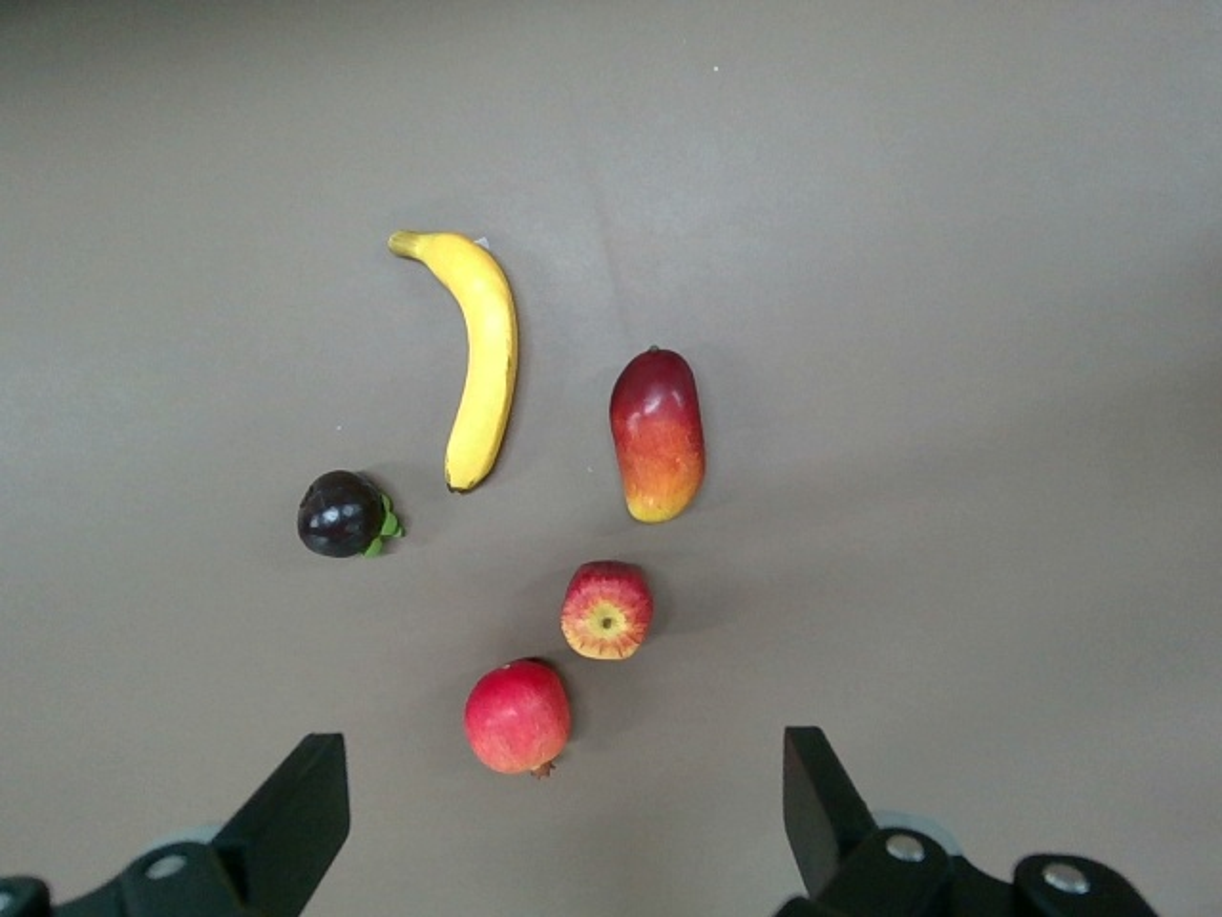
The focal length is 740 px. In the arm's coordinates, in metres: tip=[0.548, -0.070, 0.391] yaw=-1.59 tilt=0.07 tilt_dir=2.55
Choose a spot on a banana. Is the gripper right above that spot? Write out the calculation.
Banana: pixel (468, 272)
Going straight down, the gripper lands at: (623, 478)
Error right in the image ≈ -0.105 m
Error up in the image ≈ 0.144 m
Image right, in the arm's axes = (cos(yaw), sin(yaw)) = (cos(-1.59), sin(-1.59)) = (-0.019, -1.000)
Image up, in the arm's axes = (-sin(yaw), cos(yaw)) = (1.000, -0.019)
Move = error right × image right + error up × image up = -0.105 × (-0.019, -1.000) + 0.144 × (1.000, -0.019) = (0.146, 0.102) m
Target = tip + move = (0.548, -0.070) + (0.146, 0.102) = (0.694, 0.032) m
Length of the move = √(0.146² + 0.102²) = 0.178 m
Lined up (within 0.02 m)? 0.178 ≥ 0.02, so no
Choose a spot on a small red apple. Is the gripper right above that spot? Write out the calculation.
Small red apple: pixel (608, 602)
Going straight down, the gripper lands at: (623, 478)
Error right in the image ≈ -0.010 m
Error up in the image ≈ -0.083 m
Image right, in the arm's axes = (cos(yaw), sin(yaw)) = (cos(-1.59), sin(-1.59)) = (-0.019, -1.000)
Image up, in the arm's axes = (-sin(yaw), cos(yaw)) = (1.000, -0.019)
Move = error right × image right + error up × image up = -0.010 × (-0.019, -1.000) + (-0.083) × (1.000, -0.019) = (-0.083, 0.012) m
Target = tip + move = (0.548, -0.070) + (-0.083, 0.012) = (0.465, -0.058) m
Length of the move = √((-0.083)² + 0.012²) = 0.084 m
Lined up (within 0.02 m)? 0.084 ≥ 0.02, so no
